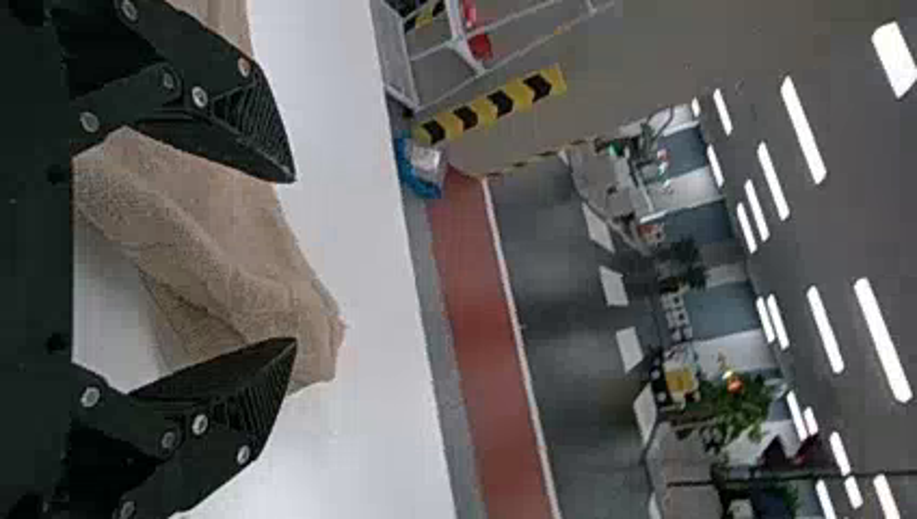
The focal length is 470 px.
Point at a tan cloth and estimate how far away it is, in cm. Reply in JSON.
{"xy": [180, 223], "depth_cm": 24.3}
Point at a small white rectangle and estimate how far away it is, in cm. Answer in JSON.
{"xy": [889, 44], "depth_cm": 312.2}
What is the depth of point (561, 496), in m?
3.030
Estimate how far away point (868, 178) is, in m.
4.144
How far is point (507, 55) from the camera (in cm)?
219.3
